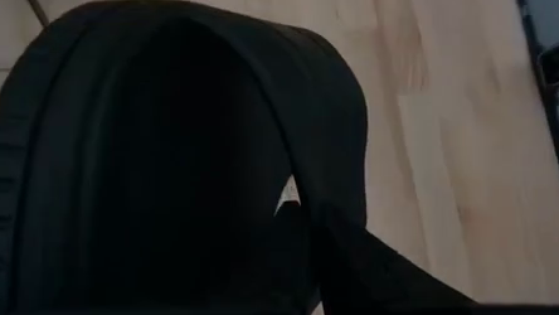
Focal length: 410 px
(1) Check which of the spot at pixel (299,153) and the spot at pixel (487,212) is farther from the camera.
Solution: the spot at pixel (487,212)
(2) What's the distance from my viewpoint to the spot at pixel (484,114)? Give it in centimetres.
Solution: roughly 46.5 cm
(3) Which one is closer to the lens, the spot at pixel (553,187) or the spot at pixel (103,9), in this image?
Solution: the spot at pixel (103,9)
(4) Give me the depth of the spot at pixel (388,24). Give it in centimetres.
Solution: roughly 45.6 cm
